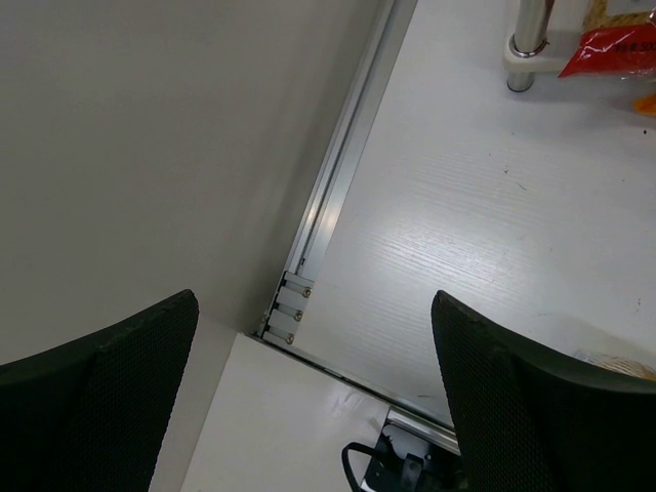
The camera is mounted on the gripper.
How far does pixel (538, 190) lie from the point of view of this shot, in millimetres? approximately 397 mm
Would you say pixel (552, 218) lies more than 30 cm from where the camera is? yes
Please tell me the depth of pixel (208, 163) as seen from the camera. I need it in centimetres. approximately 33.9 cm
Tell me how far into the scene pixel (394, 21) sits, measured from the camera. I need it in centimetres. approximately 47.7 cm
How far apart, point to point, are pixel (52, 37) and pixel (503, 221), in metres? approximately 0.385 m
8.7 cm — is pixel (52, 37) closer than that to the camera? no
